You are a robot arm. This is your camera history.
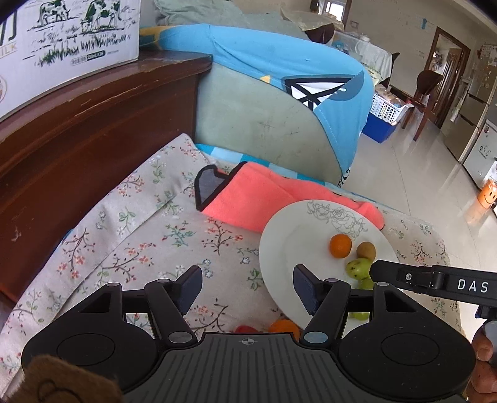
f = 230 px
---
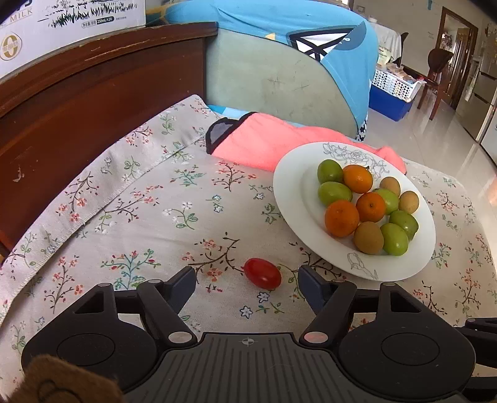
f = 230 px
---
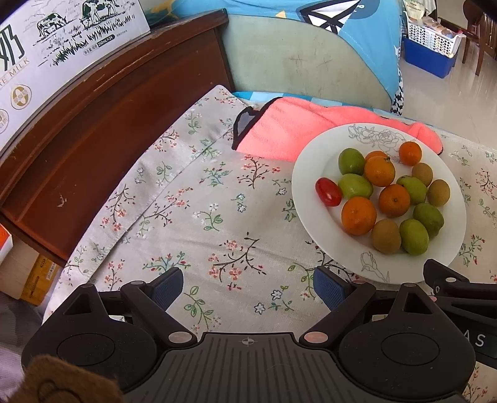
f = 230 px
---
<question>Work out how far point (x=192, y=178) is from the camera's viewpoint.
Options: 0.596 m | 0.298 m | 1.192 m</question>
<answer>0.298 m</answer>
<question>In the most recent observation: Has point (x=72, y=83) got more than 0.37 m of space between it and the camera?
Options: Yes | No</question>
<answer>No</answer>
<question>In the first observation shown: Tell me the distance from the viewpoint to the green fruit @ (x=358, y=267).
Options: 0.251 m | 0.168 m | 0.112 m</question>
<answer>0.251 m</answer>
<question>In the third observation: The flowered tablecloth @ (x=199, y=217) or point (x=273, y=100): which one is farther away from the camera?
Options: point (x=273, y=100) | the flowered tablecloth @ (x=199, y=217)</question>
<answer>point (x=273, y=100)</answer>
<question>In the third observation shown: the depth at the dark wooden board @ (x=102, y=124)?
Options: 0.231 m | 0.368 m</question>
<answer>0.231 m</answer>
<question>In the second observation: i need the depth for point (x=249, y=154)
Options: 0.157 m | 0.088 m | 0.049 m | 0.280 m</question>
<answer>0.280 m</answer>
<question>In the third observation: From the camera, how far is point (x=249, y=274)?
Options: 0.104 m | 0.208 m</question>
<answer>0.208 m</answer>
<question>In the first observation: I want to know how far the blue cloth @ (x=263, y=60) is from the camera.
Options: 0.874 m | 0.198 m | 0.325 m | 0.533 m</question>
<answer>0.325 m</answer>
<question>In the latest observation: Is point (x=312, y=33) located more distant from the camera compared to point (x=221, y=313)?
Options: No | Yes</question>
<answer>Yes</answer>
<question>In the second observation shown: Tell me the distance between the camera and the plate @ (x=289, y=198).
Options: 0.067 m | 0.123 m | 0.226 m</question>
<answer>0.226 m</answer>
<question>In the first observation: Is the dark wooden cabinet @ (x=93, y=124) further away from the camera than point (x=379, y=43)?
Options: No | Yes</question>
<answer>No</answer>
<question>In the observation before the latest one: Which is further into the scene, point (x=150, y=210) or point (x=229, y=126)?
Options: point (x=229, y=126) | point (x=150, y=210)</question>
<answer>point (x=229, y=126)</answer>
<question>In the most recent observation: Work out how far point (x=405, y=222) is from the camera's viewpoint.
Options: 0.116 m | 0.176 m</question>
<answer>0.176 m</answer>
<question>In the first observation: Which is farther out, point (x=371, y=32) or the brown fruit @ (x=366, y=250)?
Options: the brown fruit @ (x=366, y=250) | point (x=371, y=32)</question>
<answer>point (x=371, y=32)</answer>
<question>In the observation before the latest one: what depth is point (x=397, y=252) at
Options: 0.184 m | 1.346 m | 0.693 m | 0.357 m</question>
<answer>0.184 m</answer>
